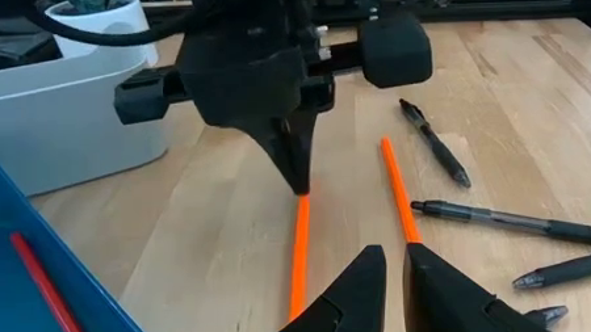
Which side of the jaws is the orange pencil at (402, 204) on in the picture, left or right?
right

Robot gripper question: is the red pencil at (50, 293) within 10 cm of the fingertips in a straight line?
no

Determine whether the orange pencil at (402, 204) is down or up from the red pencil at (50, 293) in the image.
up

